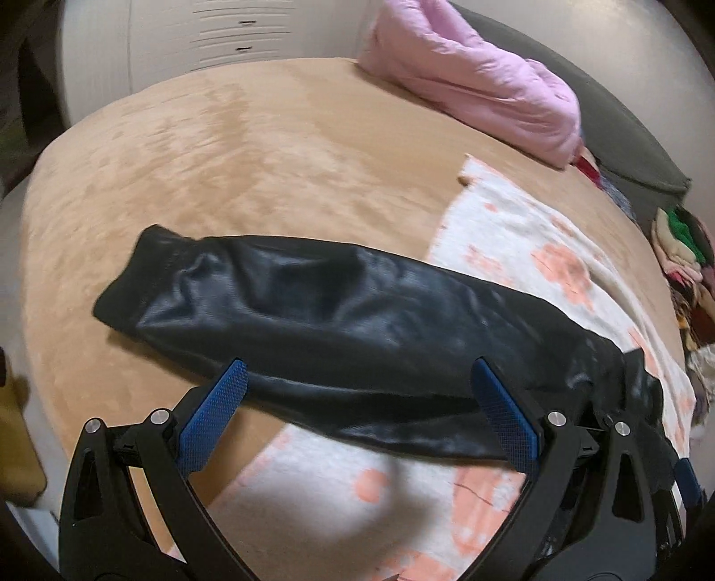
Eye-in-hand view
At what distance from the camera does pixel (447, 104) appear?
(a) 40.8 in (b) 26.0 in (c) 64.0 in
b

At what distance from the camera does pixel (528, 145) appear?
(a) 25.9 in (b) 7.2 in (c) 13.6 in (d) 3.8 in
a

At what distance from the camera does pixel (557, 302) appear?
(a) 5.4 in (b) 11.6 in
b

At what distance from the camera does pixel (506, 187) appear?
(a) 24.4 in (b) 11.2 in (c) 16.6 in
c

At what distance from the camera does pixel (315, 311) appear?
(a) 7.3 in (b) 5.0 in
a

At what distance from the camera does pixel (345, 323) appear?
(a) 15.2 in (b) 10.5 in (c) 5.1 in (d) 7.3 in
d

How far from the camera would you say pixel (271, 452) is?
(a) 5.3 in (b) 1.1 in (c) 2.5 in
a

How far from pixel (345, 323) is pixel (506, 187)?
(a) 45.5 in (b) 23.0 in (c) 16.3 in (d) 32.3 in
c

